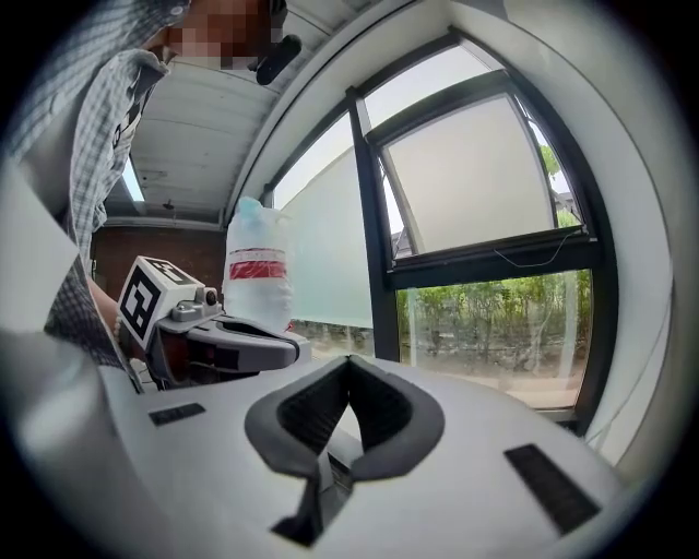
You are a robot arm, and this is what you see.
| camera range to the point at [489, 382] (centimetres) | 52 |
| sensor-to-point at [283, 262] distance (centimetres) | 55 |
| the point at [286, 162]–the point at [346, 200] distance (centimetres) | 128 |
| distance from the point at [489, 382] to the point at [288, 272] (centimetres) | 97 |
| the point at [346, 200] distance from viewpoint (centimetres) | 102 |
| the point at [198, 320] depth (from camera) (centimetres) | 13 |
